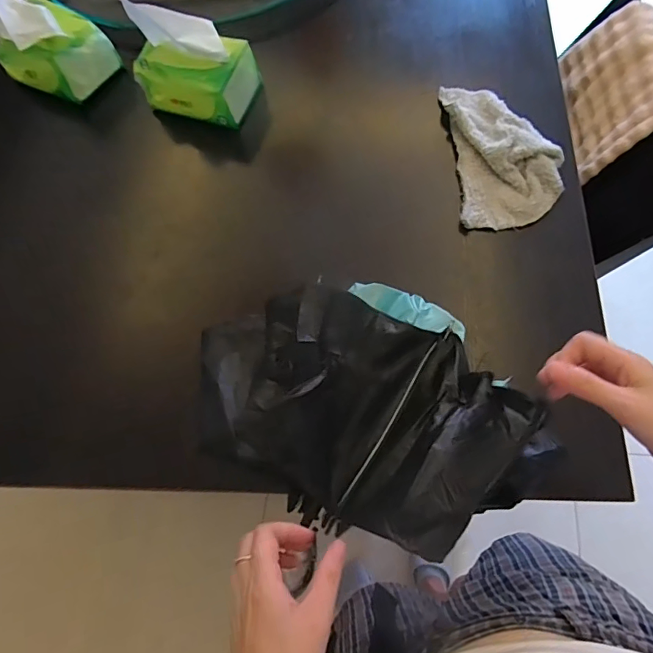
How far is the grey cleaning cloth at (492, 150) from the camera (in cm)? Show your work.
Endpoints: (494, 93), (494, 231)
Physical size ≈ 17.7 cm
Size in pixels = 231 - 93 = 138 px
Focal length ≈ 460 px
Depth = focal length × physical size / size in pixels = 460 × 17.7 / 138 = 59.0 cm
